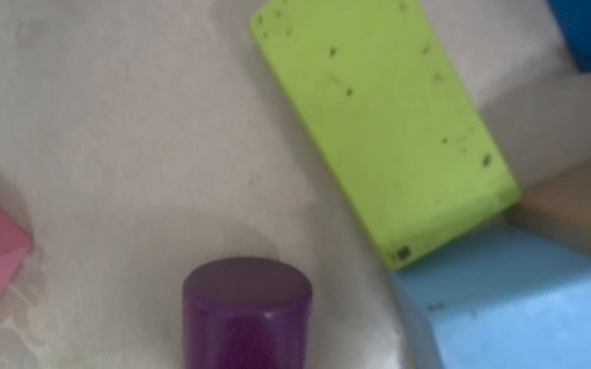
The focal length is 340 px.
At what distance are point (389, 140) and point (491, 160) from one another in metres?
0.020

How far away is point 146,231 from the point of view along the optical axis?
93 millimetres

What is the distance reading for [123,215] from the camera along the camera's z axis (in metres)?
0.093

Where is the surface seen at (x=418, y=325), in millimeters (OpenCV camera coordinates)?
(25, 27, 74)

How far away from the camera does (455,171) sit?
2.99 inches

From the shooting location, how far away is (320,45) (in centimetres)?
7.4

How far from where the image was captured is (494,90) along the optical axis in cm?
9.0

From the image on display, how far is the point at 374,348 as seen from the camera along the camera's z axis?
9.7cm

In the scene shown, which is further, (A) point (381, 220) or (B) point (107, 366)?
(B) point (107, 366)

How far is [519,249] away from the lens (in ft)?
0.248

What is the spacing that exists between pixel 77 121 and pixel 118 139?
0.013m

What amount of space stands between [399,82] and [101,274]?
3.65 inches

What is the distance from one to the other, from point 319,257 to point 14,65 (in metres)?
0.100

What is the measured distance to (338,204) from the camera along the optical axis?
0.304ft

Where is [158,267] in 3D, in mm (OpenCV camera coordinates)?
(-41, 23, 94)

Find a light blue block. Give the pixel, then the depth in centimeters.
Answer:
[519,353], 6.4 centimeters
